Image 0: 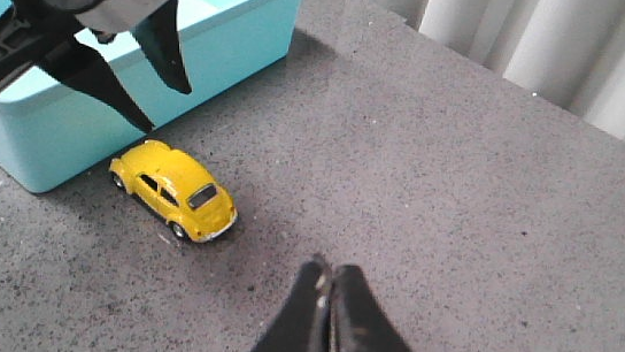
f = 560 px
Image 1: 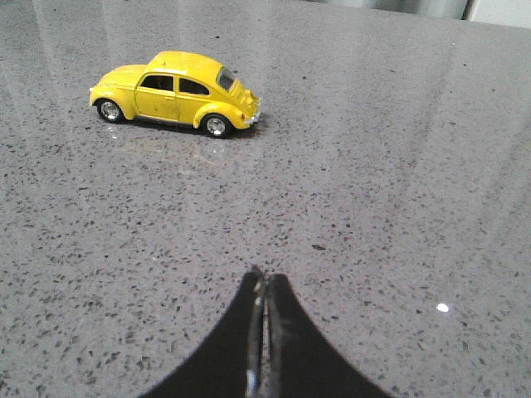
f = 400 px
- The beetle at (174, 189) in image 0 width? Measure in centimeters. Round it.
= 5
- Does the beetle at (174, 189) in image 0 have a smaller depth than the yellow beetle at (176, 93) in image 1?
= no
